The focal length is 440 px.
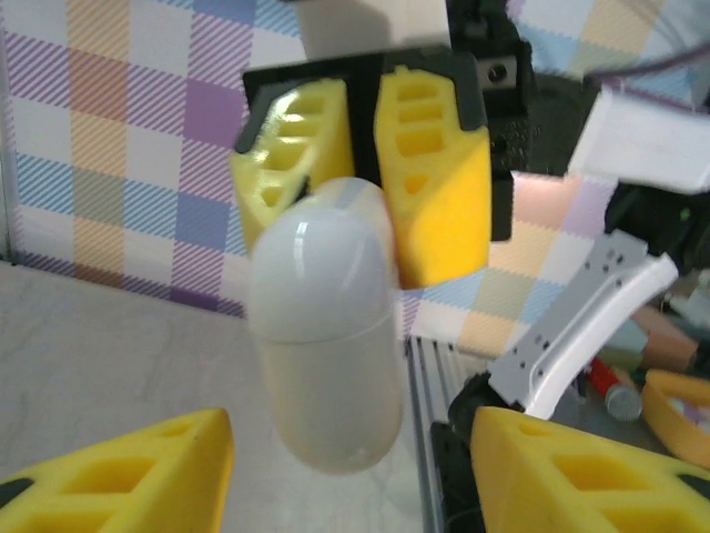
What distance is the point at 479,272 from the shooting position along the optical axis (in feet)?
2.43

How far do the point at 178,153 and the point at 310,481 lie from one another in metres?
0.52

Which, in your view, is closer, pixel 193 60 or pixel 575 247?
pixel 193 60

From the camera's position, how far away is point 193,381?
1.847 ft

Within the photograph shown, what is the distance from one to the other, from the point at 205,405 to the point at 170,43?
1.657ft

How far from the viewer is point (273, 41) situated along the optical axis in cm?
61.3

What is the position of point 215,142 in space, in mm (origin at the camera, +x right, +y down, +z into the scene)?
(-206, -194, 675)

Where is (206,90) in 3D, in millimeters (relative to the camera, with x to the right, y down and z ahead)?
(-211, -264, 644)

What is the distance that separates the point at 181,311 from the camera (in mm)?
693

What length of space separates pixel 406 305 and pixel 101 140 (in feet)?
1.86

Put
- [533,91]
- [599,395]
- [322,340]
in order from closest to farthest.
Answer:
1. [322,340]
2. [533,91]
3. [599,395]

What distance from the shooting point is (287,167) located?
0.351 ft

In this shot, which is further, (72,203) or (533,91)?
(72,203)

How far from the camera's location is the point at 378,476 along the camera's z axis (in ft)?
1.64

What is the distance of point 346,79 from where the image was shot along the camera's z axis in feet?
0.46

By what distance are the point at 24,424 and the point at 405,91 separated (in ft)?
1.74

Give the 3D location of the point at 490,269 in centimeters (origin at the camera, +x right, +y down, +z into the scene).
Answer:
(24.0, 0.2, 73.6)

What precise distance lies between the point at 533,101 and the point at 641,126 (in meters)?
0.20

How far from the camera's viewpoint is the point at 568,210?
69.0 cm

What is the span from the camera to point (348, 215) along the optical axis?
69 mm

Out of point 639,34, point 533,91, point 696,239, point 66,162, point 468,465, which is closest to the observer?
point 533,91

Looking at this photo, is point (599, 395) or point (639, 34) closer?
point (639, 34)
